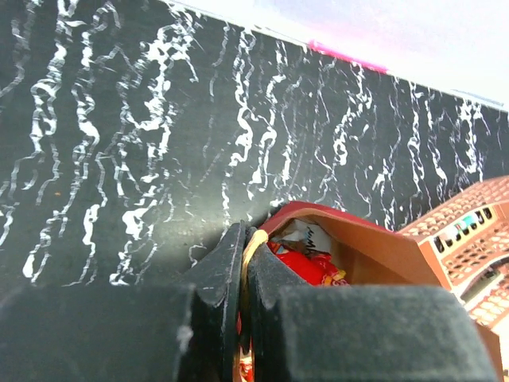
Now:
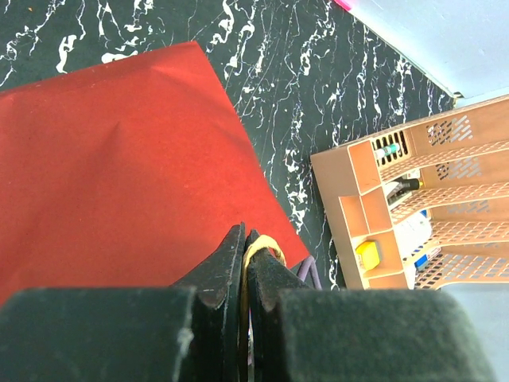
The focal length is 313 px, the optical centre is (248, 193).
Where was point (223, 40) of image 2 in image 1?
[243, 157]
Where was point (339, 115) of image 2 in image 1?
[390, 197]
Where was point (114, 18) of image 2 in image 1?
[132, 175]
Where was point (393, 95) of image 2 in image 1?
[460, 151]
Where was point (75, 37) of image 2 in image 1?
[97, 206]
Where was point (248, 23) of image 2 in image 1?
[268, 129]
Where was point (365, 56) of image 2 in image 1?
[415, 116]
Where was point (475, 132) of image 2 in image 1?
out of view
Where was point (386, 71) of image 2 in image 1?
[446, 124]
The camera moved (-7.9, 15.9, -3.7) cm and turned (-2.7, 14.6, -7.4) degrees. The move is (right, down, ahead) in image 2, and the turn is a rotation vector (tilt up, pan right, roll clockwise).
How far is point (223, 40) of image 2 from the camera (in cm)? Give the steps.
Same point in image 1: (243, 157)
Lens distortion: small
Corrected for the turn = (243, 157) rotated by (2.7, -14.6, 7.4) degrees = (167, 135)
Disparity in y = 135 - 40 = 95 px
Pixels from centre = 135 - 193 = -58 px
Depth = (focal length * move down - pixels from centre * move ahead) / disparity = (313 * 15.9 - (-58) * (-3.7)) / 95 = (4976.7 - 214.6) / 95 = 4762.1 / 95 = 50.1 cm
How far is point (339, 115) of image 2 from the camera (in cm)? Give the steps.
Same point in image 1: (390, 197)
Lens distortion: small
Corrected for the turn = (390, 197) rotated by (2.7, -14.6, 7.4) degrees = (302, 194)
Disparity in y = 194 - 115 = 79 px
Pixels from centre = 194 - 193 = 1 px
Depth = (focal length * move down - pixels from centre * move ahead) / disparity = (313 * 15.9 - 1 * (-3.7)) / 79 = (4976.7 - (-3.7)) / 79 = 4980.4 / 79 = 63.0 cm
